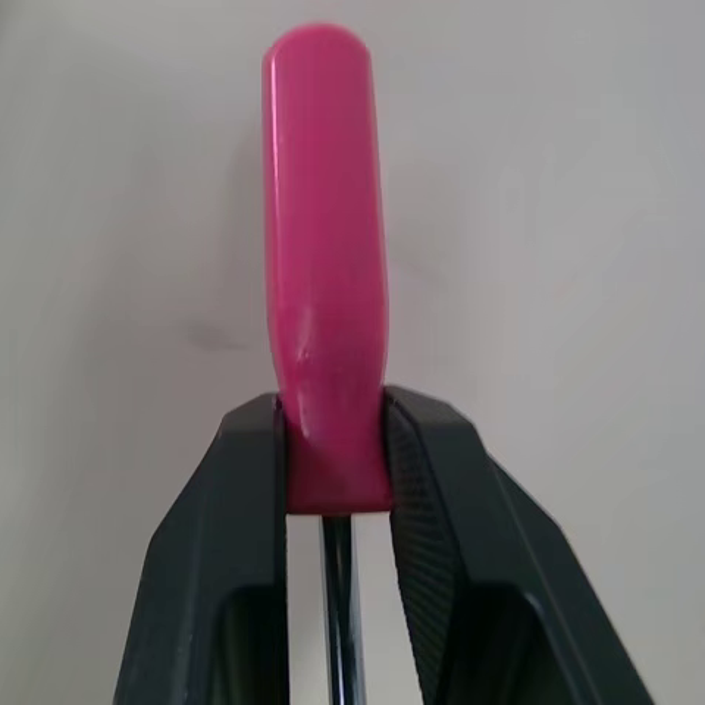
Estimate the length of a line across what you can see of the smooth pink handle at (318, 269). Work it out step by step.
Real size: about 1.9 cm
Opposite edges: (266, 272), (383, 267)
Size in the image = sqrt((383 - 266)^2 + (272 - 267)^2) = 117 px
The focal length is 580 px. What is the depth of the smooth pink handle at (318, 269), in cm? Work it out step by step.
Distance = focal length * real size / size in the image = 580 * 1.9 / 117 = 9.4 cm
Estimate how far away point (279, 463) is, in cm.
7.3
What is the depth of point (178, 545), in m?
0.064
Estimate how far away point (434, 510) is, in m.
0.065
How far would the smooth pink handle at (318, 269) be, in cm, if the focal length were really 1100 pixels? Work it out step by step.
Distance = focal length * real size / size in the image = 1100 * 1.9 / 117 = 17.9 cm
